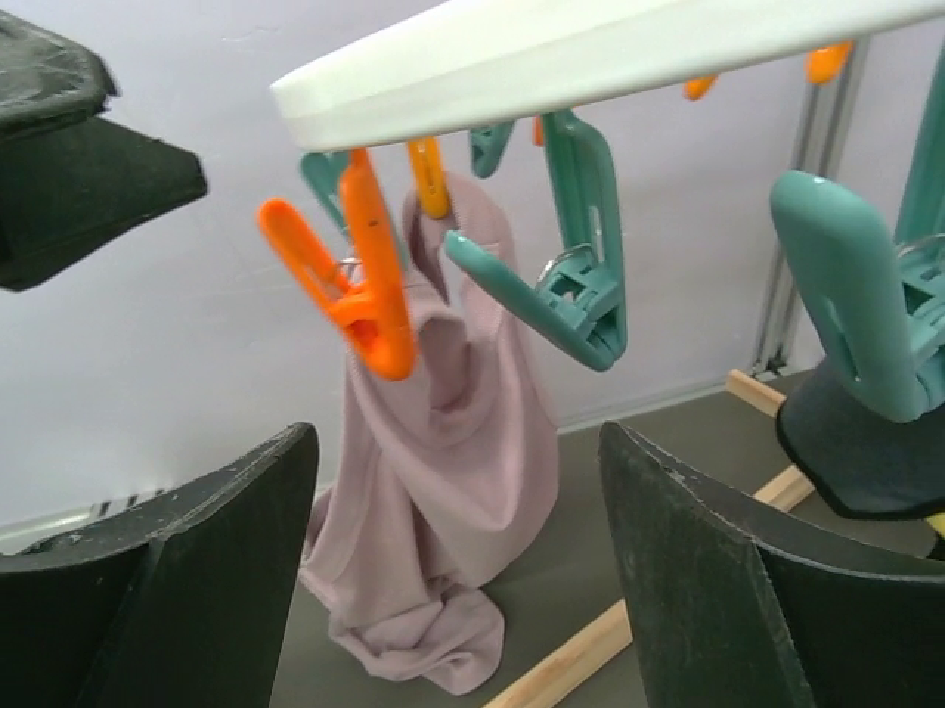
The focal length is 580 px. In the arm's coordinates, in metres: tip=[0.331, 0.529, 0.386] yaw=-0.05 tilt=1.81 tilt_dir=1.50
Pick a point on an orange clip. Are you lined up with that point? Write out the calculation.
Orange clip: at (365, 310)
Where the gripper would land if lowered straight down: (457, 437)
Gap right in the image ~ -0.021 m
Gap up in the image ~ 0.020 m
Image right, in the arm's axes = (cos(yaw), sin(yaw)) = (cos(-0.05), sin(-0.05)) = (0.999, -0.050)
Image up, in the arm's axes = (-sin(yaw), cos(yaw)) = (0.050, 0.999)
Move = gap right * image right + gap up * image up = -0.021 * (0.999, -0.050) + 0.020 * (0.050, 0.999) = (-0.020, 0.021) m
New position = tip + move = (0.331, 0.529) + (-0.020, 0.021) = (0.311, 0.550) m
Length of the move = sqrt((-0.020)**2 + 0.021**2) = 0.029 m
Lined up (within 0.02 m)? 0.029 >= 0.02, so no
